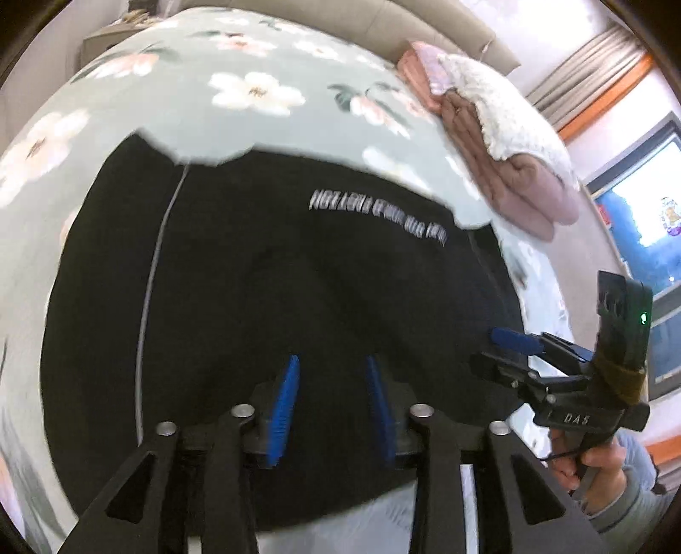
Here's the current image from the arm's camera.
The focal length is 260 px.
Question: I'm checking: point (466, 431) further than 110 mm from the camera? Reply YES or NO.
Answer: NO

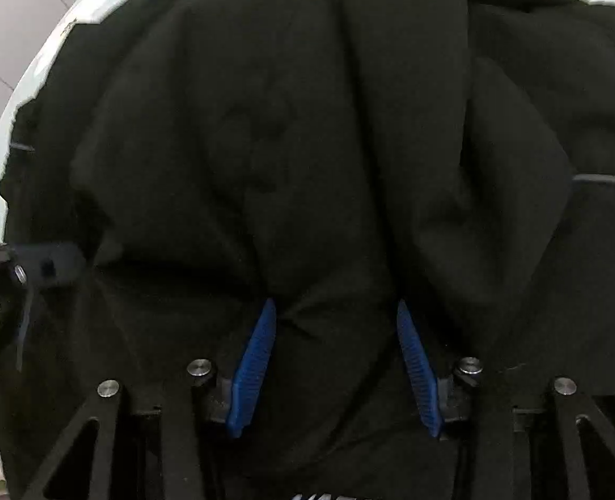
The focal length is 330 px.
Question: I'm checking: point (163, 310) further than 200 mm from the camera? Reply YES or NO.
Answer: NO

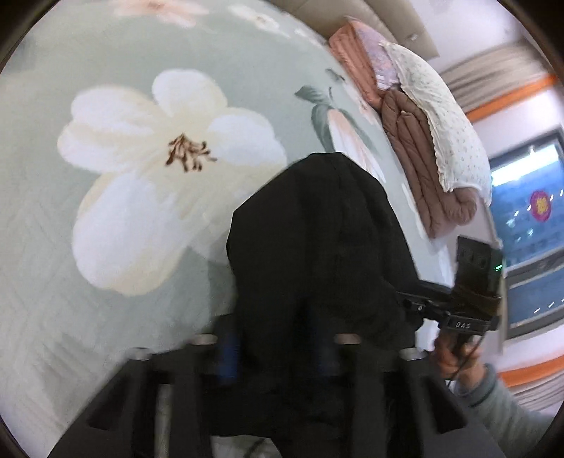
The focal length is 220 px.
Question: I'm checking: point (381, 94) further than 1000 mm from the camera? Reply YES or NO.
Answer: NO

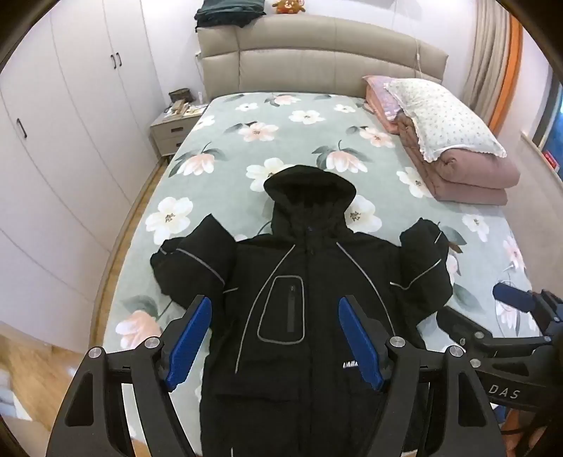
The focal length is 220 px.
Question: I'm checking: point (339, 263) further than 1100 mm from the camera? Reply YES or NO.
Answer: NO

